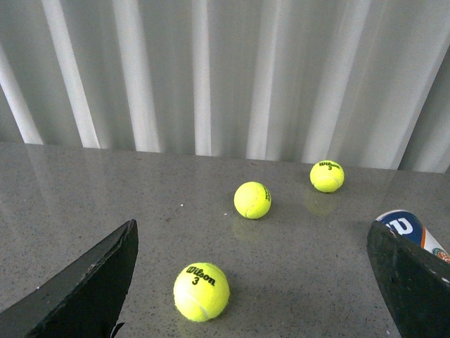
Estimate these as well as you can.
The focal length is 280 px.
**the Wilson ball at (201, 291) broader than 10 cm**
no

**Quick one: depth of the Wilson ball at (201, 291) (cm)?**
31.8 cm

